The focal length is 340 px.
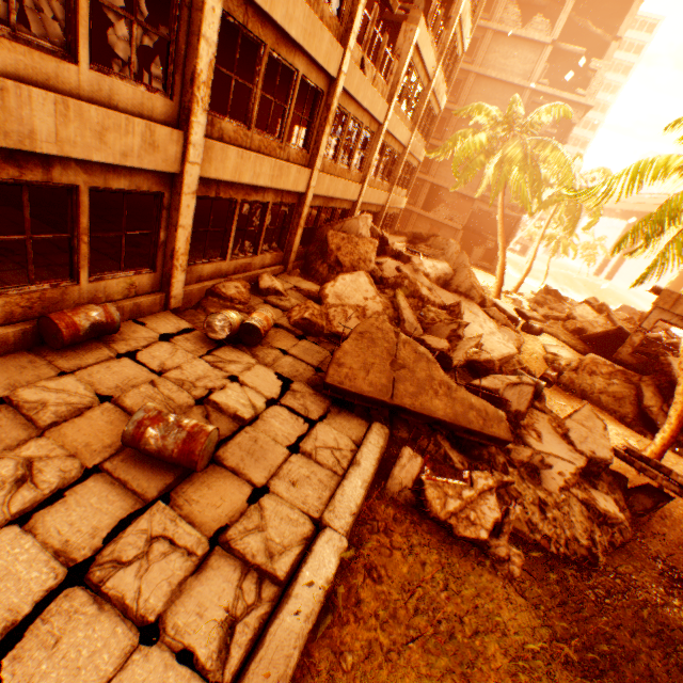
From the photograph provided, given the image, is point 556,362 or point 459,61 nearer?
point 556,362

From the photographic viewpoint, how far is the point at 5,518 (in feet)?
10.5

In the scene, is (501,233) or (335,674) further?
(501,233)

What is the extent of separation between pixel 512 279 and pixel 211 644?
42985 mm

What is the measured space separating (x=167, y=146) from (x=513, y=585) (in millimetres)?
8596

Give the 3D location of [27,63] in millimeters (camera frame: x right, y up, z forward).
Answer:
(-3552, 3142, 3859)

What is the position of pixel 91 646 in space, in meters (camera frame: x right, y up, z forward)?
(-1.98, -2.41, 2.70)

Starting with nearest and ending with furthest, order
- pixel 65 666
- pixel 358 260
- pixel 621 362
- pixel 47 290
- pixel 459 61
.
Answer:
pixel 65 666 → pixel 47 290 → pixel 358 260 → pixel 621 362 → pixel 459 61

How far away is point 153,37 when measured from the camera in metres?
11.9

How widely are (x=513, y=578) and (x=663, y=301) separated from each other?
13409mm

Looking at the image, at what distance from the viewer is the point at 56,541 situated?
3.21 metres

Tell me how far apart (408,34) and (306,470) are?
1539cm

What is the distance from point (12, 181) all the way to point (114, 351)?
261cm

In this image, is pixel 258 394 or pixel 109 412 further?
pixel 258 394

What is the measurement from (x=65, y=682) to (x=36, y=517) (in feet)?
4.88

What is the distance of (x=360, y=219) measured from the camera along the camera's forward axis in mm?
12047

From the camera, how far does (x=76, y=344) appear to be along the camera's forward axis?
5.35m

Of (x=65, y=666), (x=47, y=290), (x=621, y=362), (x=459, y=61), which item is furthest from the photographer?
(x=459, y=61)

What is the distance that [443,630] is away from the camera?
12.5 feet

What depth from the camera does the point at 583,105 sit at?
28.6m

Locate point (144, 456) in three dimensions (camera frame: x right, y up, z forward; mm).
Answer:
(-2412, -1405, 4184)

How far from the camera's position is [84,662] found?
2.62 m

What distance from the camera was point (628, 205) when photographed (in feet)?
237
